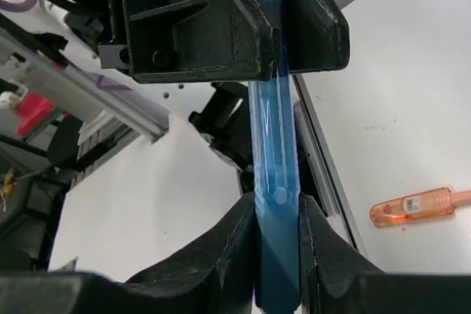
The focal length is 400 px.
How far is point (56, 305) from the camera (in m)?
0.032
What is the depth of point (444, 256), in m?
0.365
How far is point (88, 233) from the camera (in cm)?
75.5
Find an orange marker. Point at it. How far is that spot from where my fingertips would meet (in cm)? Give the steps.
Where the fingertips would meet: at (278, 203), depth ≈ 14.9 cm
Orange marker: at (439, 201), depth ≈ 38.3 cm
Ahead = object depth - fingertip depth = 38.3 - 14.9 = 23.4 cm
Right of the fingertips ≈ 14.5 cm
Down from the fingertips ≈ 2.8 cm
Distance = √(ahead² + right² + down²) = √(23.4² + 14.5² + 2.8²) = 27.7 cm
